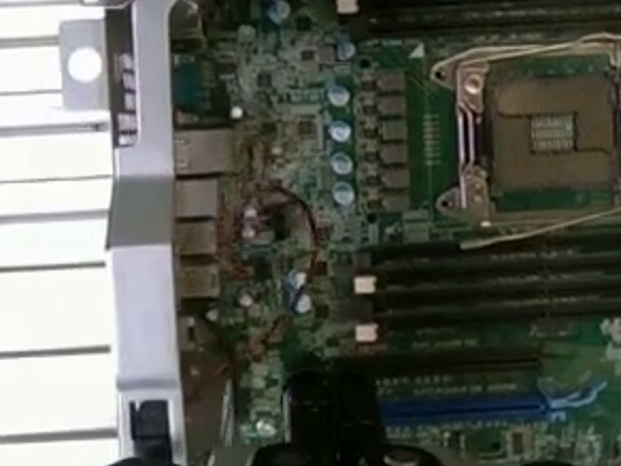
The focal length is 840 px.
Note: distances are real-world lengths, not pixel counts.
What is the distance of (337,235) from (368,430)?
238 millimetres

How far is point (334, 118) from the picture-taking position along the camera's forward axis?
35.7 centimetres

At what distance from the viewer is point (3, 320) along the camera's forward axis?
0.379m

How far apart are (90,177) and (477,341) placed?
18.5cm

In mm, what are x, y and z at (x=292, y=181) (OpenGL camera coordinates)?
(-8, 22, -360)

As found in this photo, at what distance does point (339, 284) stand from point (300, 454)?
0.252 m

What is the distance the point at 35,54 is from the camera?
36.3 centimetres

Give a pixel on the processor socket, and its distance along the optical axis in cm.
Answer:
[541, 132], 36.3 cm

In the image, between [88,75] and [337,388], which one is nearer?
[337,388]

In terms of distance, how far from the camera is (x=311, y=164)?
0.360 meters

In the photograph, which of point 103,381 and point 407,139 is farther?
point 103,381

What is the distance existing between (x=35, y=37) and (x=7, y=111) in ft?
0.117

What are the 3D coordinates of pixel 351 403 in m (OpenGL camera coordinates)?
(0.007, -0.027, -0.139)

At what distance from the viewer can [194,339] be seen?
34.9 cm

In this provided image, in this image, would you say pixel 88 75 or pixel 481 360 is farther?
pixel 481 360

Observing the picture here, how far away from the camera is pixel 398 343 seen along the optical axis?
1.220ft

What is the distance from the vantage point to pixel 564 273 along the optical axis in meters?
0.371

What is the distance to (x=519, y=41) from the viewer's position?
35.8 centimetres
